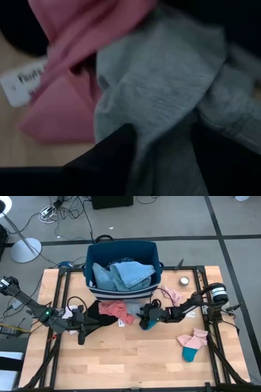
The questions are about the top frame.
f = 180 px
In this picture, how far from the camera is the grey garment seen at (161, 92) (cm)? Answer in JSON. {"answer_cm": 10.8}
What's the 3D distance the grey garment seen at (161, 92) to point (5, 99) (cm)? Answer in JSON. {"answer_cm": 15.0}
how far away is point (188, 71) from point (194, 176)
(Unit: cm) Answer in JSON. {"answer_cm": 6.4}
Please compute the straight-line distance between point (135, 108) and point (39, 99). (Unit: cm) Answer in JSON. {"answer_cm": 6.9}
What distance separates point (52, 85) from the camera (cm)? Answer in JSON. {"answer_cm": 12.9}
